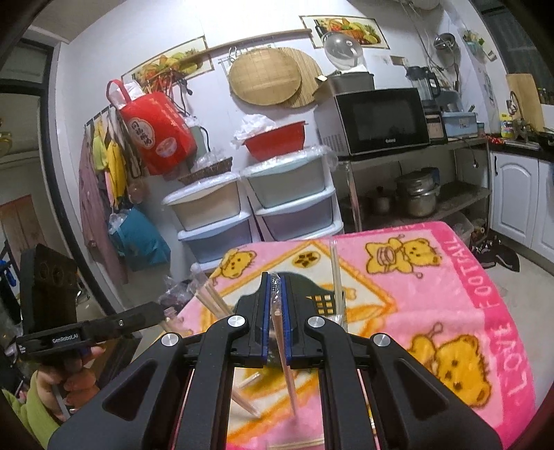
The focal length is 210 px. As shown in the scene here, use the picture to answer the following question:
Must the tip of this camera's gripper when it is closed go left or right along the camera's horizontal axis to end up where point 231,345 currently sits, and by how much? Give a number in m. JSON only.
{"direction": "left", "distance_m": 0.017}

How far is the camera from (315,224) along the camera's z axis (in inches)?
34.74

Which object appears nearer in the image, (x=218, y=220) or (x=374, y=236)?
(x=374, y=236)

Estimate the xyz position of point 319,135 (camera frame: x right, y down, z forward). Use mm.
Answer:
(241, -502, 1068)

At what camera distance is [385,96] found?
648 mm

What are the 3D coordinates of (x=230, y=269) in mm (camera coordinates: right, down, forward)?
(-152, 143, 711)

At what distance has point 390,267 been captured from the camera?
0.464 metres

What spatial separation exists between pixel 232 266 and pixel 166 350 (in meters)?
0.684

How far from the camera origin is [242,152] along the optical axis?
3.389ft

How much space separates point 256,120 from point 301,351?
0.977 m

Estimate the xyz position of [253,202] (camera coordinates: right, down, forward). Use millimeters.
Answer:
(-88, -102, 869)

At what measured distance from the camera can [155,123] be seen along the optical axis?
739mm

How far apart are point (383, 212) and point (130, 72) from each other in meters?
1.754

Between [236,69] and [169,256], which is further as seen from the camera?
[169,256]

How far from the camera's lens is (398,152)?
2.420ft

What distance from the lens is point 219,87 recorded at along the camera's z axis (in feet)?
3.080

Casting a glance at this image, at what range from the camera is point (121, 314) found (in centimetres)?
13.1

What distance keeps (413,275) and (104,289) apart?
1.695 meters

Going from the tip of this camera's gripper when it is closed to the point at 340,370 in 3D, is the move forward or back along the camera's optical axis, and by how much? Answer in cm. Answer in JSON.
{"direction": "back", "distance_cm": 7.5}

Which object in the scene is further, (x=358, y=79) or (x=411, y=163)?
(x=411, y=163)

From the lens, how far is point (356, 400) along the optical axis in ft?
0.137

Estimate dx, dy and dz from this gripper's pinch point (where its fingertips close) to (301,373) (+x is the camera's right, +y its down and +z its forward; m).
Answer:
(0.042, 0.203, 0.157)

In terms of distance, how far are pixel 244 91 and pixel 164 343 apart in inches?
45.40

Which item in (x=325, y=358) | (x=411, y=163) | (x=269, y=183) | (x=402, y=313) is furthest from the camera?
(x=411, y=163)

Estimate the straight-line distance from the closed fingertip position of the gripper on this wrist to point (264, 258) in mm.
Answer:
599

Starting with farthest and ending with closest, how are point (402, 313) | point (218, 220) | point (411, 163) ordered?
point (411, 163), point (218, 220), point (402, 313)

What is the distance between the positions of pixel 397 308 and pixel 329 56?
1298 millimetres
